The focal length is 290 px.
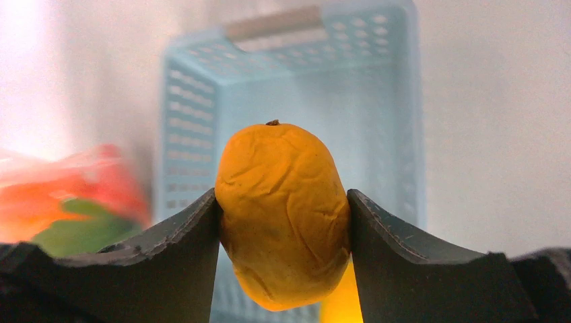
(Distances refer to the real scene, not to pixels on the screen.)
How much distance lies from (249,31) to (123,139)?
0.25 meters

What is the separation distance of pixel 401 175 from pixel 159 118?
218mm

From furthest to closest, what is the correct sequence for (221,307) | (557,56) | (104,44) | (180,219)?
(104,44), (221,307), (557,56), (180,219)

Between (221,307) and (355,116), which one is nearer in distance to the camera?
(355,116)

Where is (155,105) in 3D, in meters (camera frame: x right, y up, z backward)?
(-0.167, 0.072, -0.363)

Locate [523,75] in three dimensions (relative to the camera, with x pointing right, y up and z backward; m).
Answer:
(0.192, 0.071, -0.233)

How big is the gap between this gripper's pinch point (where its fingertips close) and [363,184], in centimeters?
13.7

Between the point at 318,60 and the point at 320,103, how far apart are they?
0.04 meters

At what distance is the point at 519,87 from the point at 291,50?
0.19 metres

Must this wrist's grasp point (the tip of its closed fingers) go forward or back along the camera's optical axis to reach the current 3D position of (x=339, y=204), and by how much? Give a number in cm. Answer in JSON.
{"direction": "back", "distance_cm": 3.1}

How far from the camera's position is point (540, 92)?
0.749 feet

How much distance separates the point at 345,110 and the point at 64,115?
40.8 cm

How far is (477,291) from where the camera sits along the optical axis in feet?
0.17

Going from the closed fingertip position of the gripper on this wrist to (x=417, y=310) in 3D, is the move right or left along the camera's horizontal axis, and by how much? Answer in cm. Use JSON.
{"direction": "right", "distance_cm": 3.2}

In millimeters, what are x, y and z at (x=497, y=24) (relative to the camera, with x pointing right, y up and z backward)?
(177, 117, -242)

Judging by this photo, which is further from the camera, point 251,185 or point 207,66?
point 207,66

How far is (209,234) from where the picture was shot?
0.376ft

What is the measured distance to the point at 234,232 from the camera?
11.6 centimetres

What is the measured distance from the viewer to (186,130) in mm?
278

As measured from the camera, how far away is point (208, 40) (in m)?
0.24

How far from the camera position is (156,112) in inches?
14.23

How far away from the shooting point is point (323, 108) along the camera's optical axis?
0.934ft

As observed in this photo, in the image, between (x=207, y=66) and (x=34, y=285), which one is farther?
(x=207, y=66)

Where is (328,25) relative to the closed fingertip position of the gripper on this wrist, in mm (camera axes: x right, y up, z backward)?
(32, 121, -69)

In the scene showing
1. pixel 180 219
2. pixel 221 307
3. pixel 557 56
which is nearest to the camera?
pixel 180 219

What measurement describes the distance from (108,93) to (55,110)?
109mm

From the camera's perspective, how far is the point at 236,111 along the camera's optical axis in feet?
1.05
